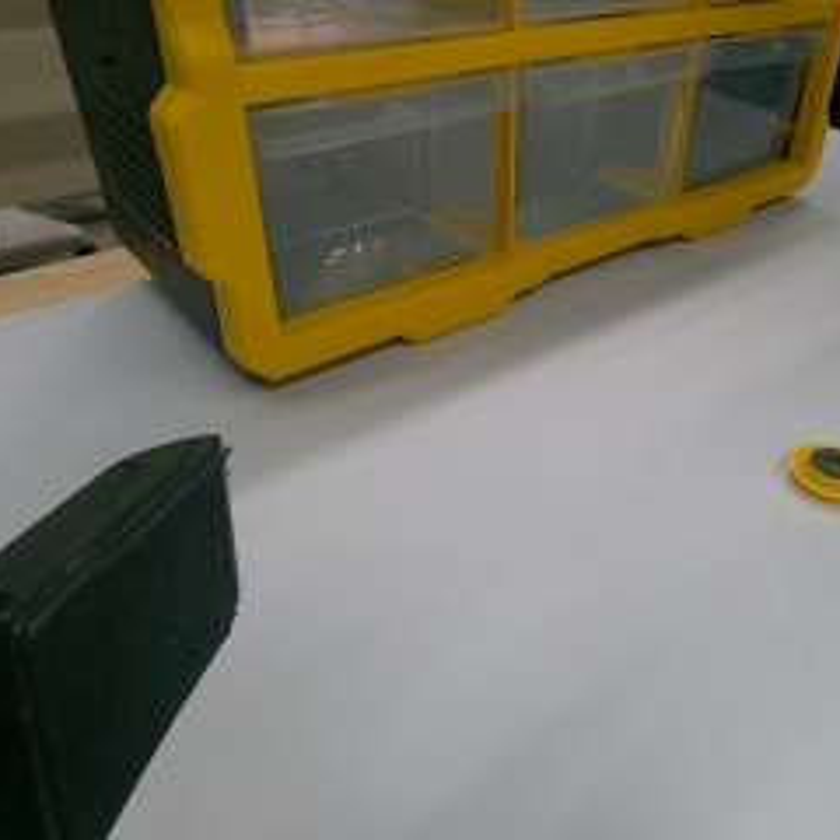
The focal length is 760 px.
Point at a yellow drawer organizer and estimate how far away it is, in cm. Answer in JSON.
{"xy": [372, 159], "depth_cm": 29.4}
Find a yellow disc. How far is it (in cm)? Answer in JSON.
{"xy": [831, 470], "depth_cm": 26.5}
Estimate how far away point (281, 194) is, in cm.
27.7
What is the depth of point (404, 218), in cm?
31.9
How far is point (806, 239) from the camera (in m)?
0.446
